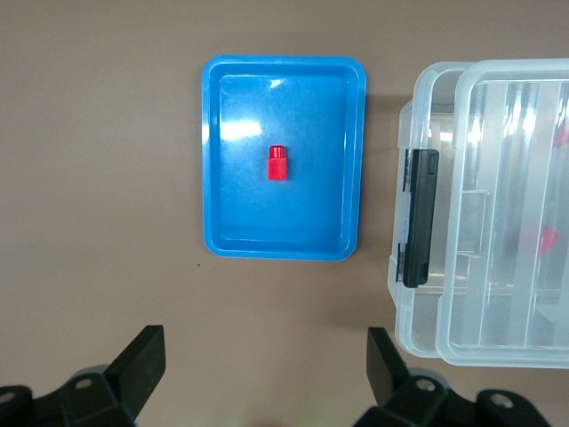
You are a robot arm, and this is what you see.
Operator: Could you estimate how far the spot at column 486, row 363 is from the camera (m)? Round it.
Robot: about 0.45 metres
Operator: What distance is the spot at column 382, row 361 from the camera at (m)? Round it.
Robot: about 0.12 metres
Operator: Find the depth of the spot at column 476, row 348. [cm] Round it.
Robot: about 46 centimetres
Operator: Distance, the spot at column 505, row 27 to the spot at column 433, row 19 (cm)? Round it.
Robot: about 12 centimetres
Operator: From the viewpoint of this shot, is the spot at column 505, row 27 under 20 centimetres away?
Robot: nope
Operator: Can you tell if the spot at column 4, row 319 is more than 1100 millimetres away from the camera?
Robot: nope
